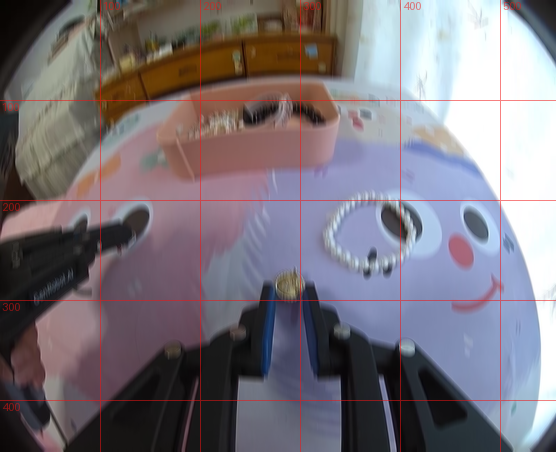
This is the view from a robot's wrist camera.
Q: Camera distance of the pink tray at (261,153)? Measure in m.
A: 0.17 m
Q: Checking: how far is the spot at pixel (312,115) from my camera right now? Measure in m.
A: 0.23 m
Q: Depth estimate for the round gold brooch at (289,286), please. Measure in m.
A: 0.13 m
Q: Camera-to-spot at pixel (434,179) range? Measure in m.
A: 0.19 m
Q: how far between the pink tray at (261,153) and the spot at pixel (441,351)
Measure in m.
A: 0.22 m
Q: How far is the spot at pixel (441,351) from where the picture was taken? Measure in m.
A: 0.11 m
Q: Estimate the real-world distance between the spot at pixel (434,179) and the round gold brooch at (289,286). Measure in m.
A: 0.20 m
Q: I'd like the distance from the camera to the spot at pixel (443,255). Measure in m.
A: 0.14 m
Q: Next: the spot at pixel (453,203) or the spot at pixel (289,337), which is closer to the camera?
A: The spot at pixel (289,337)
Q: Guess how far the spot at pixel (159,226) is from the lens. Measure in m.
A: 0.17 m
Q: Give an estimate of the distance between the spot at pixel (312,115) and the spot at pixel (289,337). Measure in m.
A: 0.24 m
